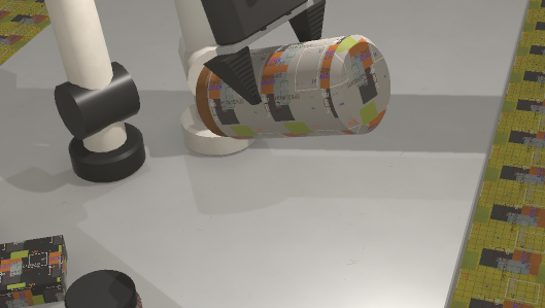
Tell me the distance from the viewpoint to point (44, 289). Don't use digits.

eighty-six centimetres

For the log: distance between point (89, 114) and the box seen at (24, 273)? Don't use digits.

twenty centimetres

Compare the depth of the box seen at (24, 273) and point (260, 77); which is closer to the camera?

point (260, 77)

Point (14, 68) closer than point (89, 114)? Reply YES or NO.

NO

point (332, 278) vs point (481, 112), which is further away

point (481, 112)

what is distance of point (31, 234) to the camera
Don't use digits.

ninety-seven centimetres

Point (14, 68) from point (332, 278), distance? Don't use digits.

sixty-six centimetres

